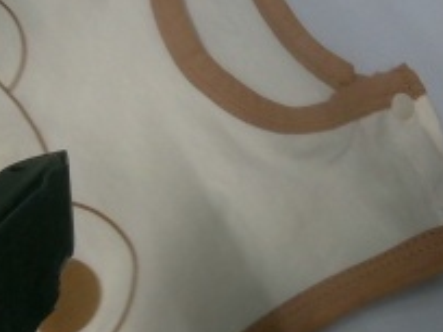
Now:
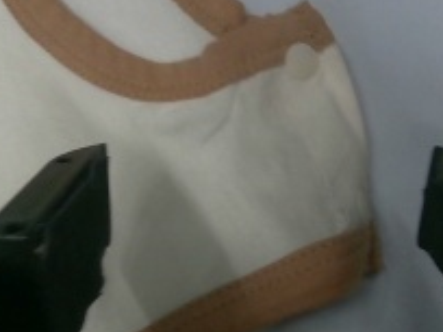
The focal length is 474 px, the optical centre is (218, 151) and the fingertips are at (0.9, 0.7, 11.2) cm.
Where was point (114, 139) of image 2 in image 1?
[261, 160]
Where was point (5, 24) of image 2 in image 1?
[175, 78]
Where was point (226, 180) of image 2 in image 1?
[349, 190]
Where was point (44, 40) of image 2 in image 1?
[205, 89]
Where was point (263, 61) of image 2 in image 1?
[376, 105]
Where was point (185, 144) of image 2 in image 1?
[317, 164]
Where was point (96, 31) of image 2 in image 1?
[244, 84]
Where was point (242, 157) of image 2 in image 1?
[361, 173]
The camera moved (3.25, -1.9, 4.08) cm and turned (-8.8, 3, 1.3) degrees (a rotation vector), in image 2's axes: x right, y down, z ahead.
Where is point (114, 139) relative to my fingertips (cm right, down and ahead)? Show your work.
In image 1: (261, 160)
Lens distortion: small
Corrected for the turn = (261, 160) rotated by (8.8, -3, -1.3) degrees = (236, 86)
Disparity in x = 236 - 114 = 122 px
Pixels from centre = 236 - 218 = 18 px
Depth = (focal length * move right - pixels from centre * move ahead) / disparity = (474 * 3.25 - 18 * 4.08) / 122 = (1540.5 - 73.44) / 122 = 1467.06 / 122 = 12.0 cm
Right of the camera = (x - centre x) * depth / focal length = (114 - 218) * 12.0 / 474 = -2.6 cm
Down from the camera = (y - centre y) * depth / focal length = (139 - 151) * 12.0 / 474 = -0.3 cm
Offset = (right, down, depth) - fingertips = (-2.6, -0.3, 12.0) - (0.9, 0.7, 11.2) = (-3.5, -1.0, 0.8) cm
Between the fingers? maybe
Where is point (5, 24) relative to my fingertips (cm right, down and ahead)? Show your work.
In image 1: (175, 78)
Lens distortion: small
Corrected for the turn = (175, 78) rotated by (8.8, -3, -1.3) degrees = (145, 2)
Disparity in x = 145 - 5 = 140 px
Pixels from centre = 145 - 218 = -73 px
Depth = (focal length * move right - pixels from centre * move ahead) / disparity = (474 * 3.25 - (-73) * 4.08) / 140 = (1540.5 - (-297.84)) / 140 = 1838.34 / 140 = 13.1 cm
Right of the camera = (x - centre x) * depth / focal length = (5 - 218) * 13.1 / 474 = -5.9 cm
Down from the camera = (y - centre y) * depth / focal length = (24 - 151) * 13.1 / 474 = -3.5 cm
Offset = (right, down, depth) - fingertips = (-5.9, -3.5, 13.1) - (0.9, 0.7, 11.2) = (-6.8, -4.2, 1.9) cm
Between the fingers? no
